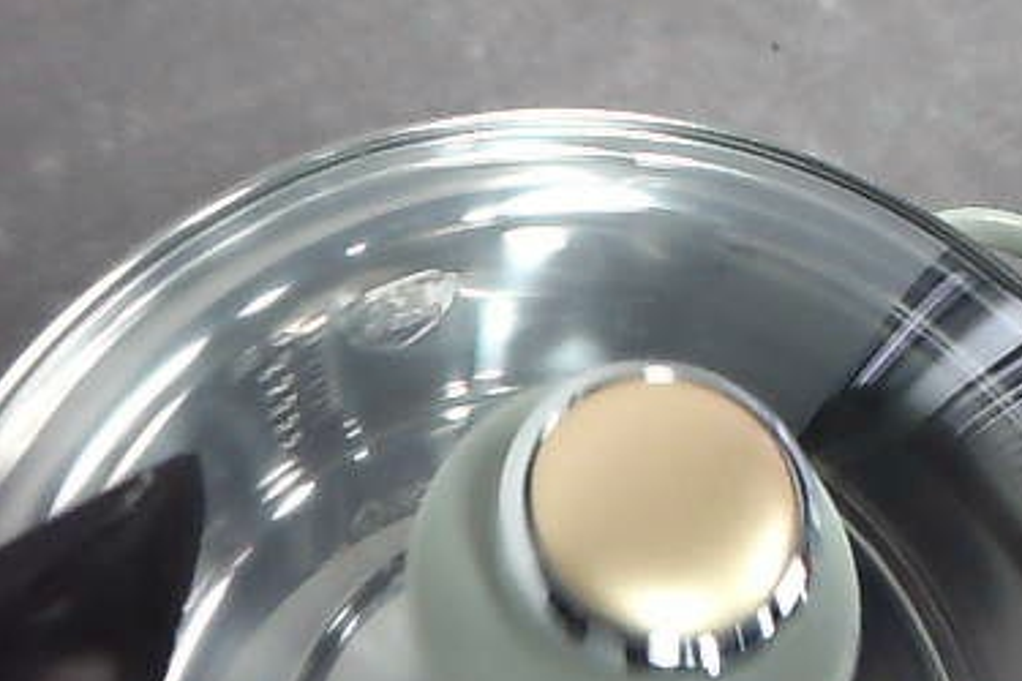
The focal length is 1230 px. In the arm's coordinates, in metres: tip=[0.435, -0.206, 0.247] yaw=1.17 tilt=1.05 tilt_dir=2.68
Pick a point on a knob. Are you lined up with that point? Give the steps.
Knob: pixel (658, 606)
Where the gripper would land, going straight down: (588, 659)
Offset right in the image ~ 0.010 m
Offset up in the image ~ 0.005 m
Image right, in the arm's axes = (cos(yaw), sin(yaw)) = (cos(1.17), sin(1.17)) = (0.390, 0.921)
Image up, in the arm's axes = (-sin(yaw), cos(yaw)) = (-0.921, 0.390)
Move = offset right * image right + offset up * image up = 0.010 * (0.390, 0.921) + 0.005 * (-0.921, 0.390) = (-0.001, 0.011) m
Target = tip + move = (0.435, -0.206) + (-0.001, 0.011) = (0.434, -0.195) m
Distance to move = sqrt((-0.001)**2 + 0.011**2) = 0.011 m
Lined up (within 0.02 m)? 0.011 < 0.02, so yes
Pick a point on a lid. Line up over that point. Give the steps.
Lid: pixel (391, 322)
Where the gripper would land, going straight down: (588, 659)
Offset right in the image ~ -0.042 m
Offset up in the image ~ 0.101 m
Image right, in the arm's axes = (cos(yaw), sin(yaw)) = (cos(1.17), sin(1.17)) = (0.390, 0.921)
Image up, in the arm's axes = (-sin(yaw), cos(yaw)) = (-0.921, 0.390)
Move = offset right * image right + offset up * image up = -0.042 * (0.390, 0.921) + 0.101 * (-0.921, 0.390) = (-0.109, 0.001) m
Target = tip + move = (0.435, -0.206) + (-0.109, 0.001) = (0.326, -0.205) m
Distance to move = sqrt((-0.109)**2 + 0.001**2) = 0.109 m
Lined up already (within 0.02 m)? 0.109 >= 0.02, so no
